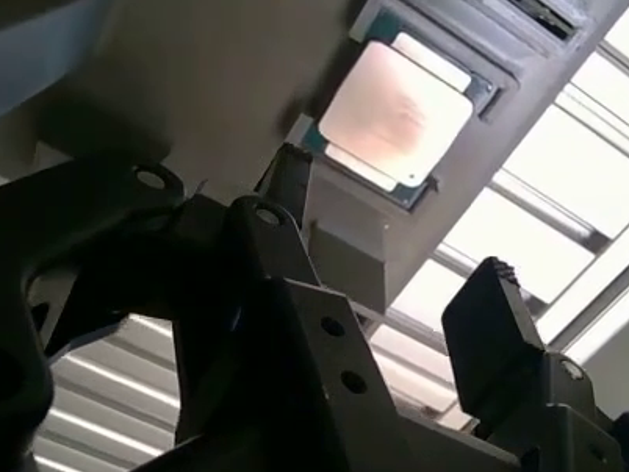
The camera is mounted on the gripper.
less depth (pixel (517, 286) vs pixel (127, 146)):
pixel (517, 286)
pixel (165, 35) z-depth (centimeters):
21
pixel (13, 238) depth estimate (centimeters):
8
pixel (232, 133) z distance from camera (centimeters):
23
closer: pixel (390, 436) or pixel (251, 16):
pixel (390, 436)
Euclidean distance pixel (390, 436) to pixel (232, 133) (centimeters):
17
